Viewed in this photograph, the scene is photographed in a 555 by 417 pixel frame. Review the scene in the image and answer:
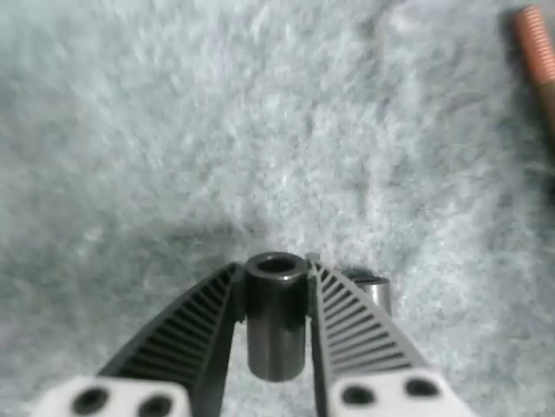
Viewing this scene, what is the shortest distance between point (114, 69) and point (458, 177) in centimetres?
13.8

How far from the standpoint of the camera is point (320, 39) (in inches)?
5.78

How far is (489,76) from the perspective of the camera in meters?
0.14

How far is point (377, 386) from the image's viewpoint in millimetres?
71

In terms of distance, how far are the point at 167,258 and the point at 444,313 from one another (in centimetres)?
10.7

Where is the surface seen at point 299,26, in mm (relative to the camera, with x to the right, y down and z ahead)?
(8, -68, 147)

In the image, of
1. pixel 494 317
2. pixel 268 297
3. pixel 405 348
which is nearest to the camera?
pixel 405 348

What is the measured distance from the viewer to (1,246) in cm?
16.1

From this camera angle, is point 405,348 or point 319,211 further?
point 319,211

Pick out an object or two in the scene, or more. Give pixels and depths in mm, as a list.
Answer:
- black sleeve (276, 326): 117 mm

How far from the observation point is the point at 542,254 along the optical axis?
0.14 meters

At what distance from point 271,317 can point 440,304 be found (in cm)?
6.9

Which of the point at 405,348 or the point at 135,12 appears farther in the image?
the point at 135,12

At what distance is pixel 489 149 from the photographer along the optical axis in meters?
0.14

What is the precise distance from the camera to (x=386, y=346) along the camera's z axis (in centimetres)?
8.5

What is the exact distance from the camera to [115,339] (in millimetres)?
157

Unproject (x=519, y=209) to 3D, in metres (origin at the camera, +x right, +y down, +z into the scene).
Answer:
(0.088, 0.001, 0.142)

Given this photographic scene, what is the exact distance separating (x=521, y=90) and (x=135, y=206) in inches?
5.92
